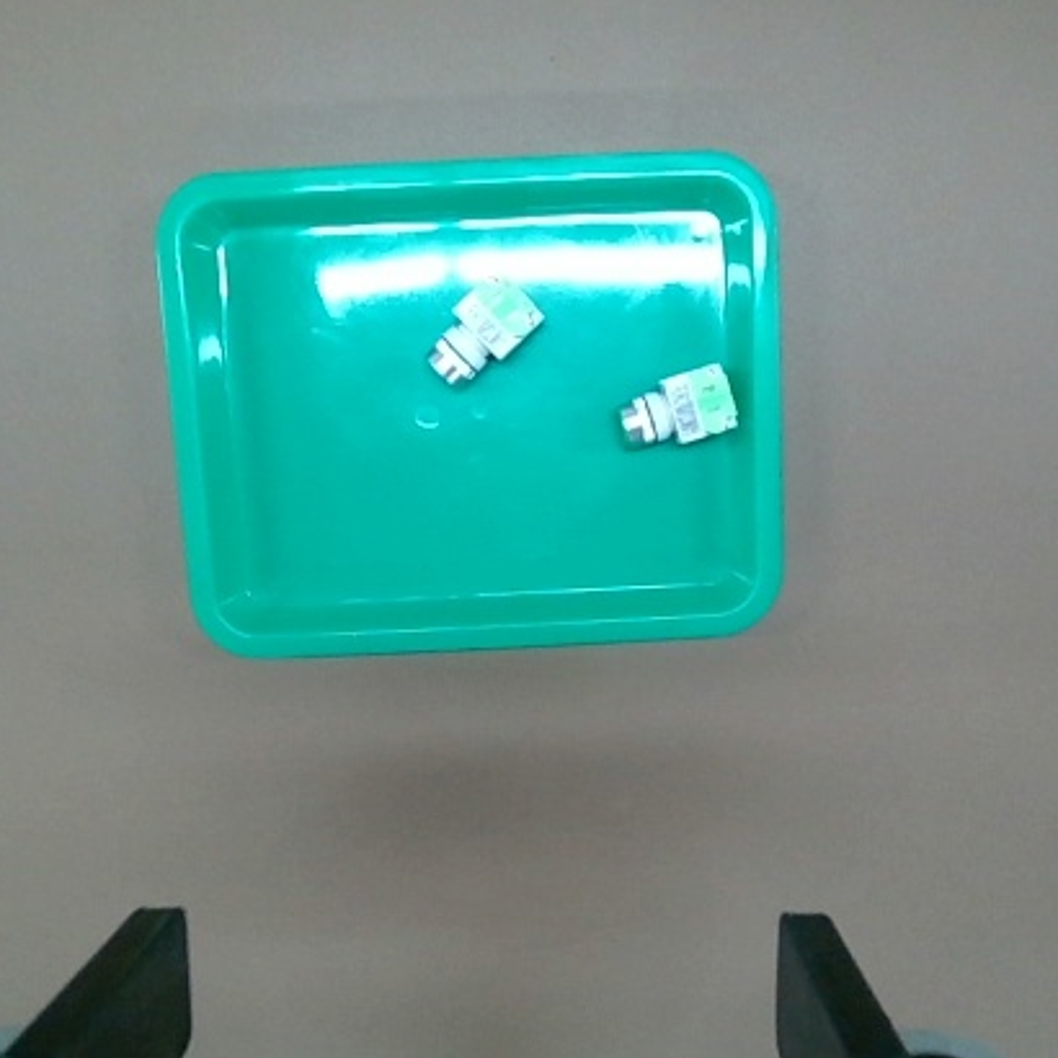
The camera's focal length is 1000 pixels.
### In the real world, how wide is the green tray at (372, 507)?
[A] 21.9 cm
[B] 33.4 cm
[B]

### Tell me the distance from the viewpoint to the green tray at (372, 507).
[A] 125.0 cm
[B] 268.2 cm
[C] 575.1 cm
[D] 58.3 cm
[D]

